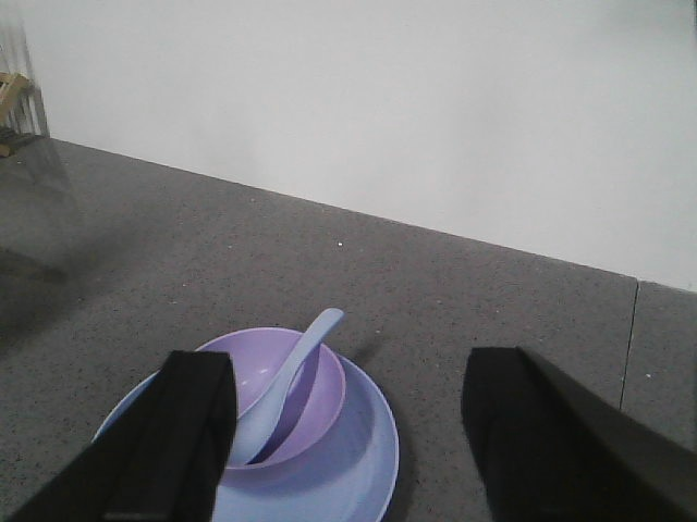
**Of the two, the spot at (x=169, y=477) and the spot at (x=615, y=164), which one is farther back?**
The spot at (x=615, y=164)

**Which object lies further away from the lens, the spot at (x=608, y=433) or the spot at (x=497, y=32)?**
The spot at (x=497, y=32)

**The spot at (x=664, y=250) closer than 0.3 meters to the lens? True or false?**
False

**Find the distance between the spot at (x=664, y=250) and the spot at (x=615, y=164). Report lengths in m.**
0.111 meters

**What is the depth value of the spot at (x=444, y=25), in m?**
0.582 meters

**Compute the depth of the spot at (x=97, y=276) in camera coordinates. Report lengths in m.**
0.628 meters

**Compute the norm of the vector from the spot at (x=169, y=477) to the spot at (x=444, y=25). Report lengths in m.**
0.588 meters

